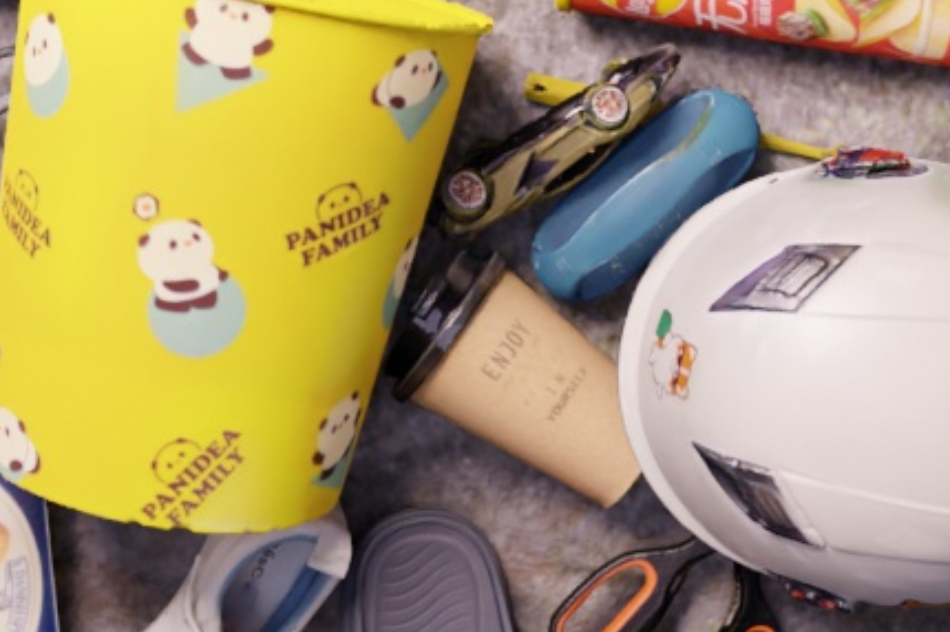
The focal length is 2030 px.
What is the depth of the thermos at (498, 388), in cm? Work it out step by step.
Opposite edges: (391, 342), (640, 476)
Actual span across the line of sight ≈ 14.5 cm
Span in pixels = √((640 - 391)² + (476 - 342)²) = 283 px
Distance from the camera = focal length × actual span / span in pixels = 2030 × 14.5 / 283 = 104.0 cm
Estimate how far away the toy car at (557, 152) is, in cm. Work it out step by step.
Opposite edges: (440, 227), (681, 57)
Actual span across the line of sight ≈ 15.0 cm
Span in pixels = √((681 - 440)² + (227 - 57)²) = 295 px
Distance from the camera = focal length × actual span / span in pixels = 2030 × 15.0 / 295 = 103.2 cm
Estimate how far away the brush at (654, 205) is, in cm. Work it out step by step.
Opposite edges: (544, 289), (748, 103)
Actual span across the line of sight ≈ 14.0 cm
Span in pixels = √((748 - 544)² + (289 - 103)²) = 276 px
Distance from the camera = focal length × actual span / span in pixels = 2030 × 14.0 / 276 = 103.0 cm
